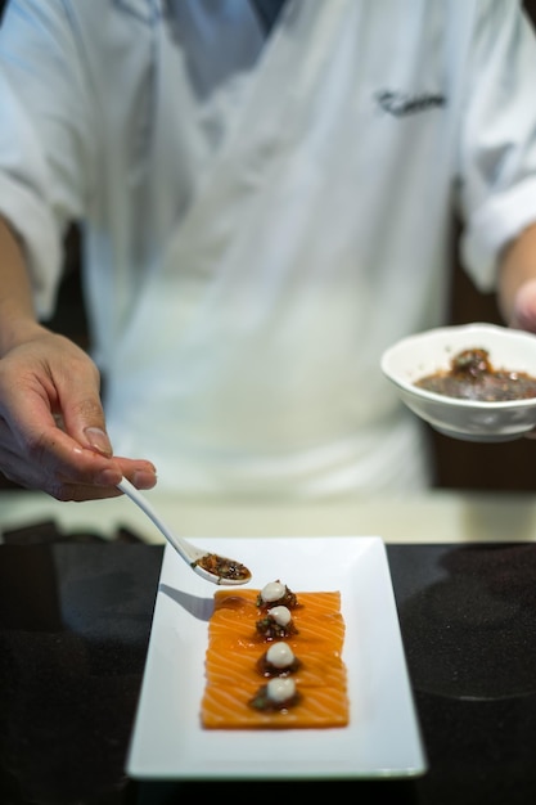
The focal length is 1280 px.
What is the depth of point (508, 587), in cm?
80.6
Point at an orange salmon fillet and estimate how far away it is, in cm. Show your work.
Pixel: (253, 644)
Opposite edges: (206, 669), (342, 660)
Span in the image = sqrt((342 - 206)^2 + (669 - 660)^2) = 136 px
True span ≈ 7.5 cm
Distance from the camera = focal length * true span / span in the image = 1280 * 7.5 / 136 = 70.6 cm
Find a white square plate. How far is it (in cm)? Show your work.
Pixel: (292, 747)
Opposite edges: (138, 706), (400, 644)
Span in the image = sqrt((400 - 138)^2 + (706 - 644)^2) = 269 px
True span ≈ 14.2 cm
Distance from the camera = focal length * true span / span in the image = 1280 * 14.2 / 269 = 67.6 cm
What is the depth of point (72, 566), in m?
0.828
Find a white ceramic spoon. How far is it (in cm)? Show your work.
Pixel: (189, 551)
Opposite edges: (117, 486), (246, 583)
Span in the image = sqrt((246 - 117)^2 + (583 - 486)^2) = 161 px
True span ≈ 9.6 cm
Distance from the camera = focal length * true span / span in the image = 1280 * 9.6 / 161 = 76.3 cm
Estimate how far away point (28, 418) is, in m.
0.724
